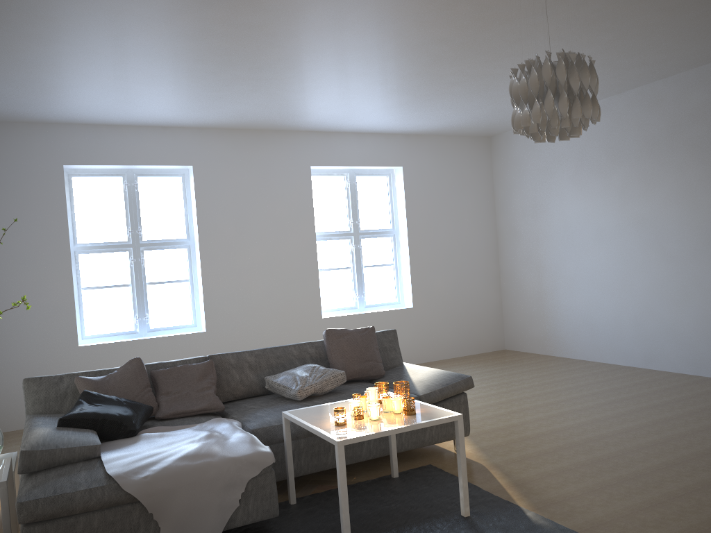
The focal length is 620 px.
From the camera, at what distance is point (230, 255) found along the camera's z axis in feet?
21.2

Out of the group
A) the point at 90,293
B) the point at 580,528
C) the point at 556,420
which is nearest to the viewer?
the point at 580,528

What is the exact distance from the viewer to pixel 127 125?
601cm

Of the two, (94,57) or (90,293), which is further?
(90,293)

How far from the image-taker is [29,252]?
564cm

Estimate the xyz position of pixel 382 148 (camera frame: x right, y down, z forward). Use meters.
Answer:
(0.32, -1.52, 7.31)

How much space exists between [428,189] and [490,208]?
3.18 feet

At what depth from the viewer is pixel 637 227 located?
6155mm

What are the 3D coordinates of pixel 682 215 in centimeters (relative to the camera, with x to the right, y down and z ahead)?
(304, -56, 571)

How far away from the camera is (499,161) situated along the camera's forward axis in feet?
26.0

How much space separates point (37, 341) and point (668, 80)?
633 centimetres

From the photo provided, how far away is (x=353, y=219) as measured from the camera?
7352 millimetres

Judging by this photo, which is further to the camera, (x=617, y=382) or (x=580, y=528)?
(x=617, y=382)

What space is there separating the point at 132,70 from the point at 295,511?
128 inches

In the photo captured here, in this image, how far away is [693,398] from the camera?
4.89 metres

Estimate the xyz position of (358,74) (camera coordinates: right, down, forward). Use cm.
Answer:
(3, -162, 495)

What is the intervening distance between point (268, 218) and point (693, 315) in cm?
430

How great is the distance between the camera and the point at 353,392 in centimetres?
395

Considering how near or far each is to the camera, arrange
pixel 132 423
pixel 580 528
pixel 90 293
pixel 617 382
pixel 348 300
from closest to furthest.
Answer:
pixel 580 528
pixel 132 423
pixel 617 382
pixel 90 293
pixel 348 300

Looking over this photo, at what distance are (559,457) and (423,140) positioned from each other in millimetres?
4734

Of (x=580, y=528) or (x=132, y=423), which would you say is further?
(x=132, y=423)

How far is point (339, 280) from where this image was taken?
7313 millimetres

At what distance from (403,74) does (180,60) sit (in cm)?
179
